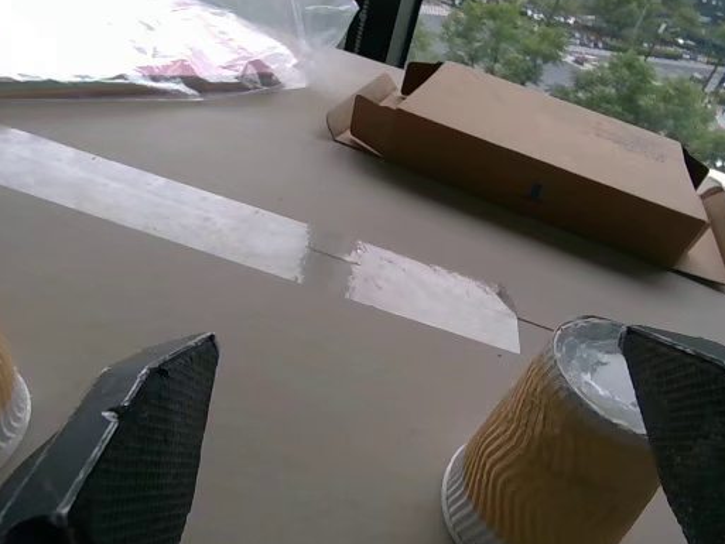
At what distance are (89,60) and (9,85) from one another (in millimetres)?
67

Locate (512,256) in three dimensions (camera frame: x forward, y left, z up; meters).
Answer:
(0.364, -0.098, 0.010)

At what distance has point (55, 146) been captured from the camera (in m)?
0.338

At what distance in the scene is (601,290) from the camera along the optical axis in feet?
1.165

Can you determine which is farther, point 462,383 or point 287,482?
point 462,383

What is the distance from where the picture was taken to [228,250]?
301 mm

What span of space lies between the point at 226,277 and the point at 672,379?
9.10 inches

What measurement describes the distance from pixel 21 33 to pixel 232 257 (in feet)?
0.910

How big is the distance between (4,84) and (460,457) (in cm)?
35.7

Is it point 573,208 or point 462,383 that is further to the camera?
point 573,208

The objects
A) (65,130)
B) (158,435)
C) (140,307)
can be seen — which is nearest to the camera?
(158,435)

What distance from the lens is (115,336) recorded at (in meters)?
0.236

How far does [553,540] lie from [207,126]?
0.353m

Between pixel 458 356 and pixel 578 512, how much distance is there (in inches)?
4.67

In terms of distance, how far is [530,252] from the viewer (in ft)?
1.224

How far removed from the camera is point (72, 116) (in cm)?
37.2

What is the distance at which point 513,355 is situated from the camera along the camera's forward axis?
0.286 meters

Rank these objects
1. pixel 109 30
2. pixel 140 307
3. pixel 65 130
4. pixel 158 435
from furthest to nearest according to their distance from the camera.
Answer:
pixel 109 30, pixel 65 130, pixel 140 307, pixel 158 435

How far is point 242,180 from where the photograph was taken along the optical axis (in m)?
0.362

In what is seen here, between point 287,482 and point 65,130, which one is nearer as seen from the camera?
point 287,482

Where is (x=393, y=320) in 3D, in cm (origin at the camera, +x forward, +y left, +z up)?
(28.7, -1.6, -2.5)

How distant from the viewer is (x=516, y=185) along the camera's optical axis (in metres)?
0.407

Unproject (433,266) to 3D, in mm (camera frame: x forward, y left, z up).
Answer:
(334, -42, 3)
